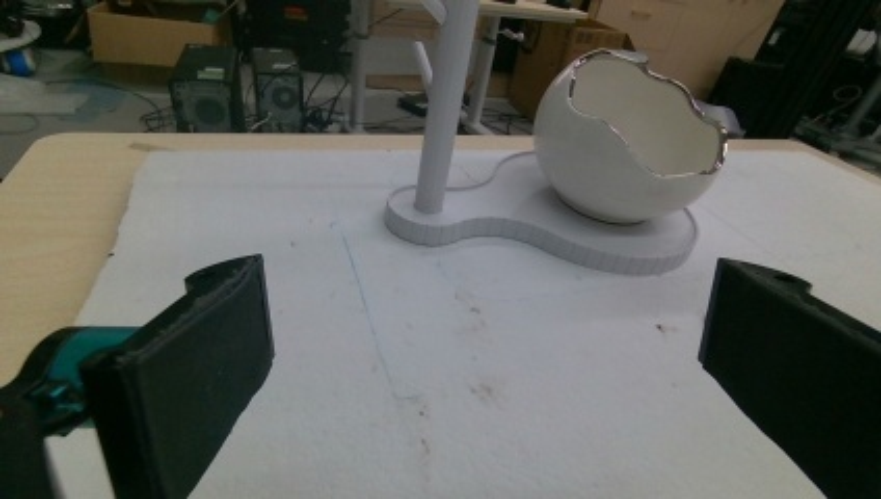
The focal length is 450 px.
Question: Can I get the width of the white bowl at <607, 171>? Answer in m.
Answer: about 0.123 m

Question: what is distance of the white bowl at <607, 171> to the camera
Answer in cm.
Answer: about 29.4 cm

